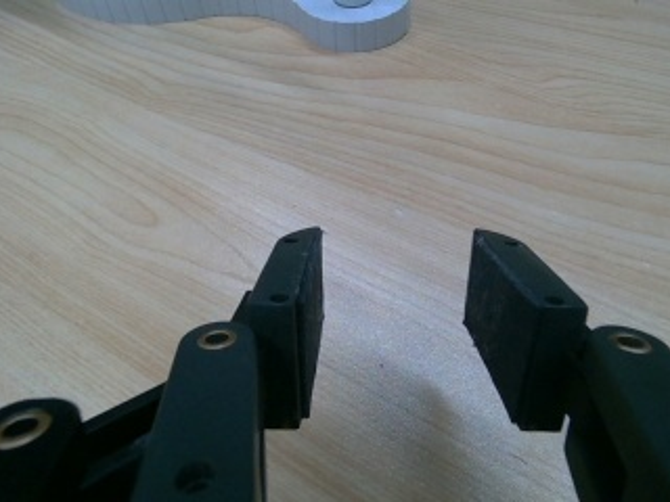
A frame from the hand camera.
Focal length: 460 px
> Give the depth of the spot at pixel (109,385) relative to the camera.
About 13.0 centimetres from the camera.
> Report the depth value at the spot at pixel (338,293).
That's 14.3 centimetres.
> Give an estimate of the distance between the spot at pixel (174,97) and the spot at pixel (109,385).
Around 13.5 centimetres, point to point.
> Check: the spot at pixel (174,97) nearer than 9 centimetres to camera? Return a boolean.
false
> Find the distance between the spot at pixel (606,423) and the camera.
Its depth is about 5.9 centimetres.
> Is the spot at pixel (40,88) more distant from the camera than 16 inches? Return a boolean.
false
